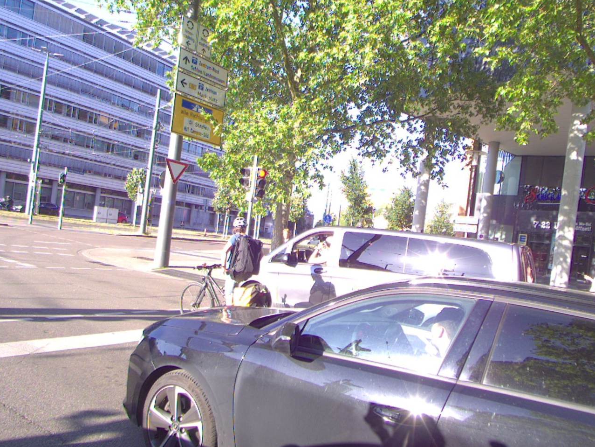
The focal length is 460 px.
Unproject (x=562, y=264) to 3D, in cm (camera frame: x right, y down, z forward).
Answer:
(1316, 194, 2236)

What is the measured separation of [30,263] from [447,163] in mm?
17973

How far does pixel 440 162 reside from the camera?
1987 cm

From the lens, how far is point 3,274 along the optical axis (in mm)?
9906

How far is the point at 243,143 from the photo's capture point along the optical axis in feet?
55.3

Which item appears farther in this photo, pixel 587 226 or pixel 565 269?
pixel 587 226

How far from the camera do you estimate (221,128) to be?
16005mm

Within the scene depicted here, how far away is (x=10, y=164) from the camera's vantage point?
56.1m

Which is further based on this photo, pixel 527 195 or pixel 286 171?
pixel 527 195

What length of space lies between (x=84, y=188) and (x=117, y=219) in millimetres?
20287

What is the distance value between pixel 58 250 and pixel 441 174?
15556 mm

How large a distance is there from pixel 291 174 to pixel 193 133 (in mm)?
4078

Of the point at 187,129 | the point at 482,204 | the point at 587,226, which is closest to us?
the point at 187,129

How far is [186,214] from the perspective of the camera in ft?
263

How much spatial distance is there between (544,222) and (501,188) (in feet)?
23.1

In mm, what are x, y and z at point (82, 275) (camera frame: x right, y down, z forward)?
(-5188, 1229, 11247)

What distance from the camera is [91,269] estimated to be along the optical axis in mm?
12688

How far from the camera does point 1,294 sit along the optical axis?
783 cm

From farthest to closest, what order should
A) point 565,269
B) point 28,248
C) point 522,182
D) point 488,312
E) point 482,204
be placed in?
point 522,182 → point 482,204 → point 565,269 → point 28,248 → point 488,312

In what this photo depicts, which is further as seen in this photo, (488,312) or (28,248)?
(28,248)

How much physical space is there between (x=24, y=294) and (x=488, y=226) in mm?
32848

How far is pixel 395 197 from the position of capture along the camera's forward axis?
44.8 meters

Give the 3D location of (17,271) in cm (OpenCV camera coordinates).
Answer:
(-640, 106, 1068)
